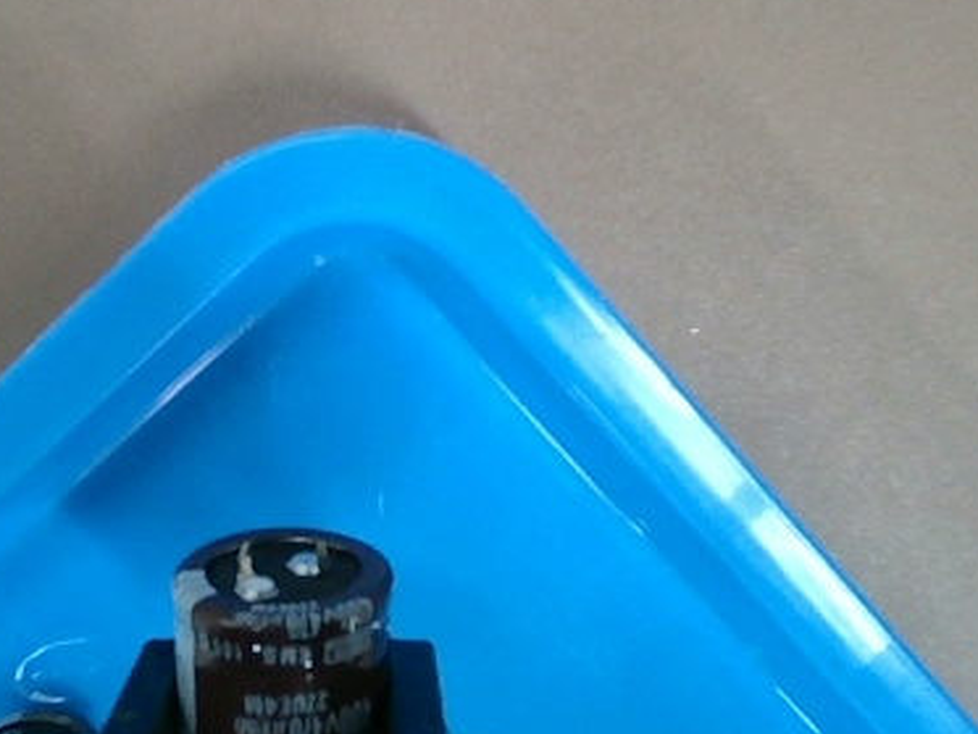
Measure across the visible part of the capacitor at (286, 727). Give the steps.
True size: about 2.6 cm
Opposite edges: (187, 727), (385, 727)
Size in pixels = 385 - 187 = 198 px
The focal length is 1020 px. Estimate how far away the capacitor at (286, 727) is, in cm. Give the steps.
Distance = focal length * true size / size in pixels = 1020 * 2.6 / 198 = 13.4 cm
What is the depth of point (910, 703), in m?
0.177
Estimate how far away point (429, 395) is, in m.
0.193
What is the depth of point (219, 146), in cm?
18.7
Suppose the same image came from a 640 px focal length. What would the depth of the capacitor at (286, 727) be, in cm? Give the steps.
Distance = focal length * true size / size in pixels = 640 * 2.6 / 198 = 8.4 cm
